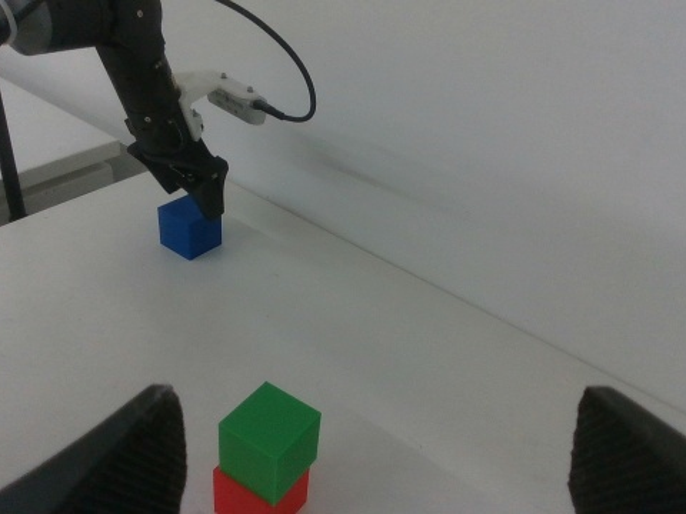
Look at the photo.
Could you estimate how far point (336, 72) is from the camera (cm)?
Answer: Approx. 73.2cm
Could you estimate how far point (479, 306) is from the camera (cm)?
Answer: Approx. 74.3cm
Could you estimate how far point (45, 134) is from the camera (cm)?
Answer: Approx. 98.6cm
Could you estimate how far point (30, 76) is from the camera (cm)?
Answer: Approx. 119.6cm
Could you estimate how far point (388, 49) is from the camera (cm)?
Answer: Approx. 67.6cm
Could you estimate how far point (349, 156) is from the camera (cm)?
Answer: Approx. 77.3cm
